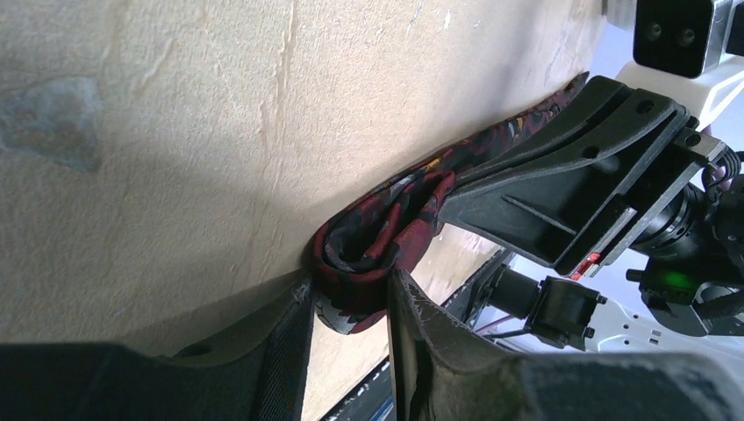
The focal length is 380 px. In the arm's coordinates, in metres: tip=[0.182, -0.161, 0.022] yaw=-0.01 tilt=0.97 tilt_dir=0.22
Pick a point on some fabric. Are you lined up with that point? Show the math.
Fabric: at (370, 241)
Going straight down, the gripper lands at: (357, 277)
Gap right in the image ≈ 0.022 m
Gap up in the image ≈ -0.001 m
Image right, in the arm's axes = (cos(yaw), sin(yaw)) = (cos(-0.01), sin(-0.01)) = (1.000, -0.010)
Image up, in the arm's axes = (-sin(yaw), cos(yaw)) = (0.010, 1.000)
Move = gap right × image right + gap up × image up = 0.022 × (1.000, -0.010) + (-0.001) × (0.010, 1.000) = (0.022, -0.001) m
Goal = tip + move = (0.182, -0.161) + (0.022, -0.001) = (0.204, -0.162) m
Distance to move = √(0.022² + (-0.001)²) = 0.022 m
Lined up (within 0.02 m)? 0.022 ≥ 0.02, so no
